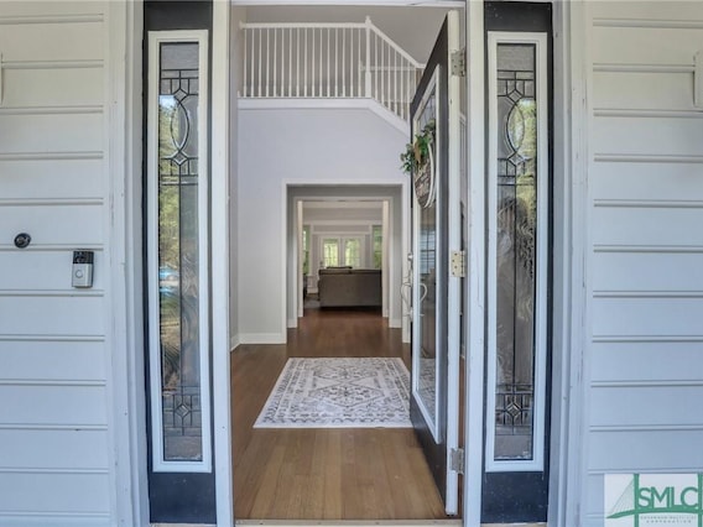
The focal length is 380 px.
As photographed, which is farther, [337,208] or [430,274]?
[337,208]

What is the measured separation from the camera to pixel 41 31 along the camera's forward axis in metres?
1.42

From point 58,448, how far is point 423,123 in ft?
7.67

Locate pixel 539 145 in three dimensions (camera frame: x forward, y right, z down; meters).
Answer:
(1.55, 0.74, -0.47)

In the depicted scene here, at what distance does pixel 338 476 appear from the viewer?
1.96 m

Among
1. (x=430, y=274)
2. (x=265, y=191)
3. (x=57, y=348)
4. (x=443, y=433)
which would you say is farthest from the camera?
(x=265, y=191)

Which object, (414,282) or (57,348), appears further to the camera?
(414,282)

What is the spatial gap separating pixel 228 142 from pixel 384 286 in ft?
19.8

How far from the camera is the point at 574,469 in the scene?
1.48 m

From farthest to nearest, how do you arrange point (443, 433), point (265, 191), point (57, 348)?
point (265, 191) → point (443, 433) → point (57, 348)

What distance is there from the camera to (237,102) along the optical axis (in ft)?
15.4

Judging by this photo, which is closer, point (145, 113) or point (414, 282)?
point (145, 113)

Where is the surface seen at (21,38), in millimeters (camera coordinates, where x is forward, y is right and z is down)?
(1420, -1277, -869)

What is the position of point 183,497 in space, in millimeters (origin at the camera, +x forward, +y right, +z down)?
(1526, -686, 956)

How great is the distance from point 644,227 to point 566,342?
52cm

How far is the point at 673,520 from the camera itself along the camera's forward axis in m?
1.45

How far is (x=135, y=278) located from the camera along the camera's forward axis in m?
1.45

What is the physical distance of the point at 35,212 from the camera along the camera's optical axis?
142 cm

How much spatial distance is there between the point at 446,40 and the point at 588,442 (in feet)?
5.71

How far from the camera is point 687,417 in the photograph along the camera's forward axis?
4.95 feet

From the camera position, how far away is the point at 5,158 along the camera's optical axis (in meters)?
1.42

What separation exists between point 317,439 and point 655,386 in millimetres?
1756

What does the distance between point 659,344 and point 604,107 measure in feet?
3.00
